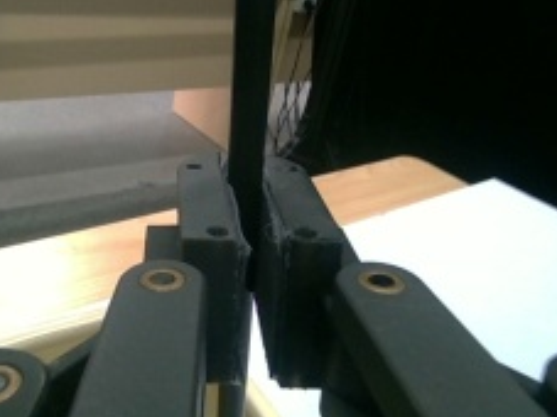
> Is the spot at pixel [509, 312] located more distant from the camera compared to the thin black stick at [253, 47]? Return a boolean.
True
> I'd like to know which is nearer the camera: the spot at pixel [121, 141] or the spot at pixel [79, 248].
spot at pixel [79, 248]
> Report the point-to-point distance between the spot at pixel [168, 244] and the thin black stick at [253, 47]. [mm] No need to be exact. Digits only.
35
